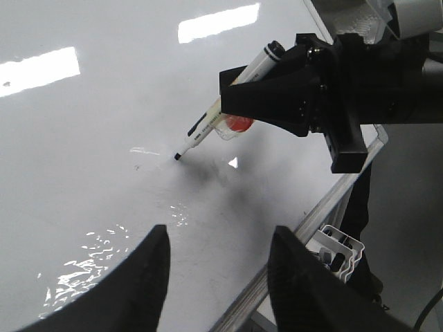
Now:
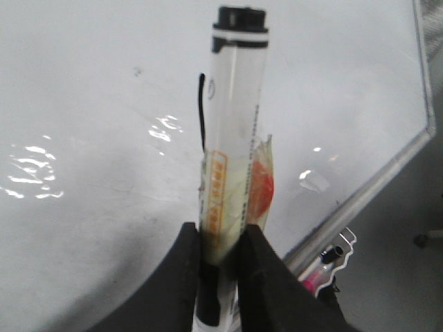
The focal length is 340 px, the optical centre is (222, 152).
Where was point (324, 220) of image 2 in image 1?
[297, 227]
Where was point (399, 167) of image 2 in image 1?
[356, 173]
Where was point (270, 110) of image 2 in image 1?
[228, 161]
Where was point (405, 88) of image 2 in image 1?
hidden
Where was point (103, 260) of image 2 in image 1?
hidden
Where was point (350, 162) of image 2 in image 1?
[308, 180]
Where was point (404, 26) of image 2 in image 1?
hidden
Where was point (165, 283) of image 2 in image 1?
on the gripper
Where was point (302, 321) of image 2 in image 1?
on the gripper
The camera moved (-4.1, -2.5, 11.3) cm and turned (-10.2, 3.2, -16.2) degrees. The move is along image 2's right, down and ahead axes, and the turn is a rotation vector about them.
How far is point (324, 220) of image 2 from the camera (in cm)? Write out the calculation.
Same point in image 1: (297, 227)
Lens distortion: small
Without the rotation = (297, 227) rotated by (10.2, -3.2, 16.2) degrees = (261, 180)
Disparity in x = 261 - 324 = -63 px
Pixels from centre = 261 - 222 = 39 px
Depth = (focal length * move right - pixels from centre * move ahead) / disparity = (340 * (-4.1) - 39 * 11.3) / (-63) = (-1394 - 440.7) / (-63) = -1834.7 / (-63) = 29.1 cm
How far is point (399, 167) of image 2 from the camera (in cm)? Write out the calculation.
Same point in image 1: (356, 173)
Lens distortion: small
Without the rotation = (356, 173) rotated by (10.2, -3.2, 16.2) degrees = (332, 146)
Disparity in x = 332 - 399 = -67 px
Pixels from centre = 332 - 222 = 110 px
Depth = (focal length * move right - pixels from centre * move ahead) / disparity = (340 * (-4.1) - 110 * 11.3) / (-67) = (-1394 - 1243) / (-67) = -2637 / (-67) = 39.4 cm
